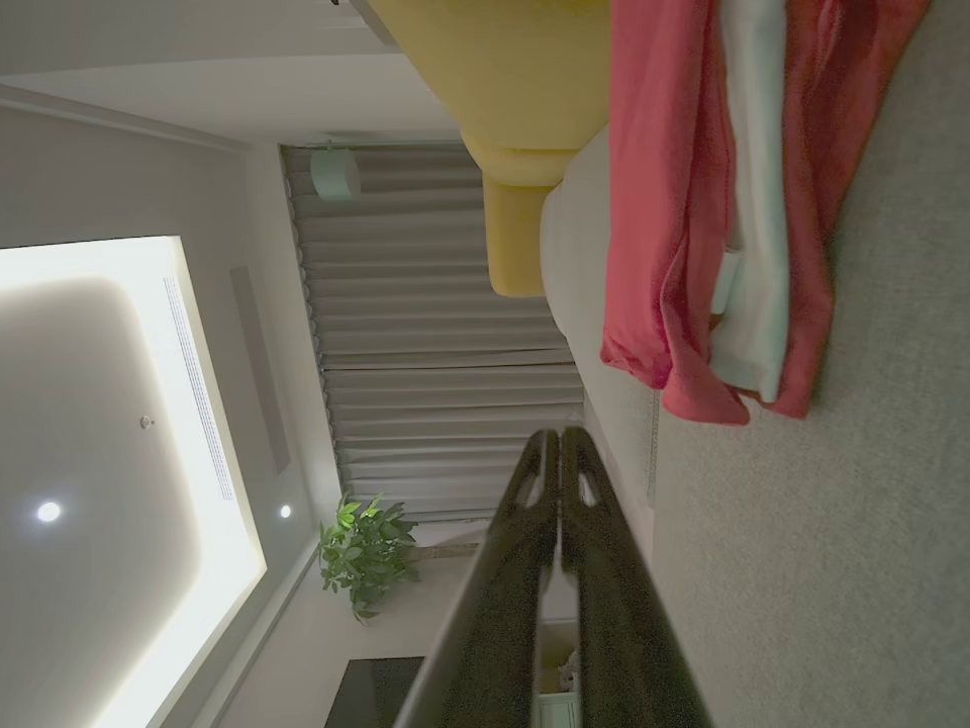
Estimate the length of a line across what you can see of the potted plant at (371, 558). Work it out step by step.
True size ≈ 56.8 cm
Opposite edges: (320, 563), (407, 555)
Apparent size = √((407 − 320)² + (563 − 555)²) = 87 px
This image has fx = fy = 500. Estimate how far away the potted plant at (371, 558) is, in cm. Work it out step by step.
Depth = focal length × true size / apparent size = 500 × 56.8 / 87 = 326.4 cm
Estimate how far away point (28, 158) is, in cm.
180.7
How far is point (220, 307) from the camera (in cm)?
298.2
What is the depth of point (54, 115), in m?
1.900
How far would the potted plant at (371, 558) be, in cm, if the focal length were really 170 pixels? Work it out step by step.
Depth = focal length × true size / apparent size = 170 × 56.8 / 87 = 111.0 cm
